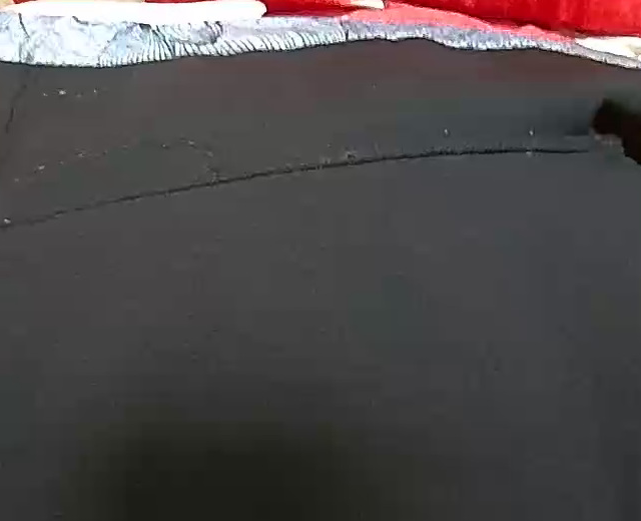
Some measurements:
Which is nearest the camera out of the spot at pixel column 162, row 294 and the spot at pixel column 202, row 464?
spot at pixel column 202, row 464

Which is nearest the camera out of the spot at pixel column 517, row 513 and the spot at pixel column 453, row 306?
spot at pixel column 517, row 513

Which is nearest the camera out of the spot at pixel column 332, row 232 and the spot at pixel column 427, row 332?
spot at pixel column 427, row 332

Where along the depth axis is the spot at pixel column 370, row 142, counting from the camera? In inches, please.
8.1

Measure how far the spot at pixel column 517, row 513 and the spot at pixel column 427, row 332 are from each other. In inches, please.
1.9

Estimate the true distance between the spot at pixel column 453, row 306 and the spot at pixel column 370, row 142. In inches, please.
3.0

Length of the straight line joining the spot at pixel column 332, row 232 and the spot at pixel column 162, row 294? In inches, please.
1.9

